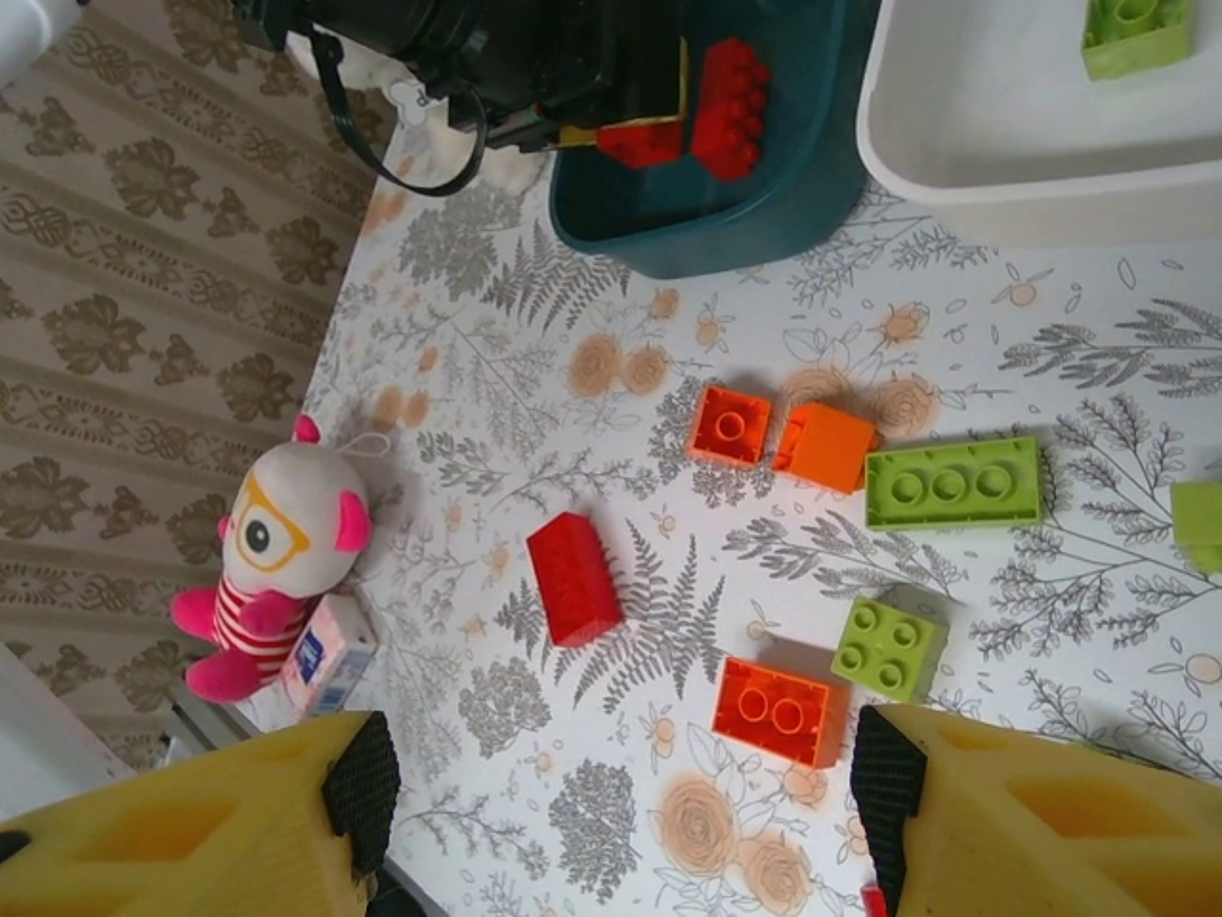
Input: From which side of the photo should a sideways-moving cover start so that the red lego seen at column 579, row 597 stays visible longer than the lime green lego seen at column 982, row 482, left or right?
Output: right
Input: If a cursor moved straight across the picture from left to right, would it pass the red lego seen at column 579, row 597 before the lime green lego seen at column 982, row 482?
Output: yes
Input: Sorting detections by x descending, would the white container seen at column 986, row 125 come after or before an object sitting exactly at the image centre?
Output: before
Input: Is the part of the white container seen at column 986, row 125 lost if only the right half of the frame is kept?
Output: no
